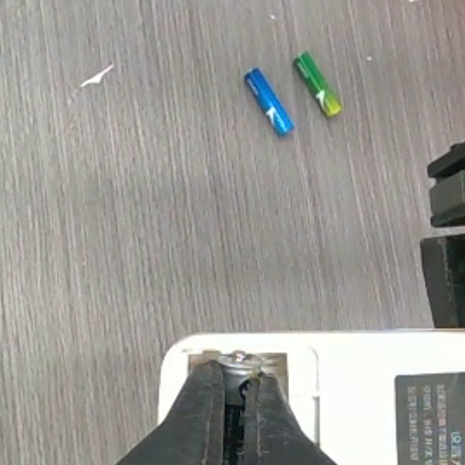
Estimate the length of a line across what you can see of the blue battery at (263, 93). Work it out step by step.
Real size ≈ 4.3 cm
Edges: (250, 71), (288, 133)
Size in pixels = √((288 − 250)² + (133 − 71)²) = 73 px
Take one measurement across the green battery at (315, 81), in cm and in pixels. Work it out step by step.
Real size ≈ 4.3 cm
Edges: (300, 56), (337, 115)
Size in pixels = √((337 − 300)² + (115 − 56)²) = 70 px
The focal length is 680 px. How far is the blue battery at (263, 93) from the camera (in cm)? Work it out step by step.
Depth = focal length × real size ÷ size in pixels = 680 × 4.3 ÷ 73 = 40.1 cm
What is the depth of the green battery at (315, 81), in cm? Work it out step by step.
Depth = focal length × real size ÷ size in pixels = 680 × 4.3 ÷ 70 = 41.8 cm
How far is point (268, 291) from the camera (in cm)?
39.9
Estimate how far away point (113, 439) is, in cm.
35.2
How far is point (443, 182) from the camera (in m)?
0.169
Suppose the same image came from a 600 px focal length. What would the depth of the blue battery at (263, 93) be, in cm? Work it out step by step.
Depth = focal length × real size ÷ size in pixels = 600 × 4.3 ÷ 73 = 35.3 cm
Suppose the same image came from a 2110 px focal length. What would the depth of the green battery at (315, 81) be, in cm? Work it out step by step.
Depth = focal length × real size ÷ size in pixels = 2110 × 4.3 ÷ 70 = 129.6 cm
